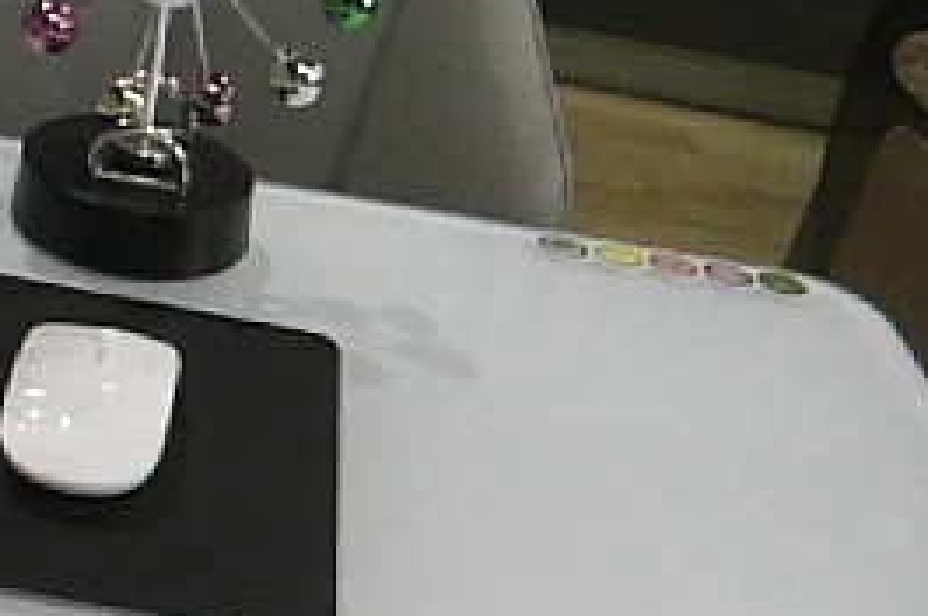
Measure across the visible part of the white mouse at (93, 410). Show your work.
True span ≈ 5.7 cm
Endpoints: (4, 393), (166, 425)
Span in the image = sqrt((166 - 4)^2 + (425 - 393)^2) = 165 px
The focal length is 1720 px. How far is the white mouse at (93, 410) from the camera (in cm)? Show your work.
Depth = focal length * true span / span in the image = 1720 * 5.7 / 165 = 59.4 cm
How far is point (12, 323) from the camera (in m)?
0.680
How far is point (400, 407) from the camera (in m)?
0.687
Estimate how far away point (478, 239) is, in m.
0.834
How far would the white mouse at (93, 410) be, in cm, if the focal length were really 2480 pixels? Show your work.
Depth = focal length * true span / span in the image = 2480 * 5.7 / 165 = 85.7 cm
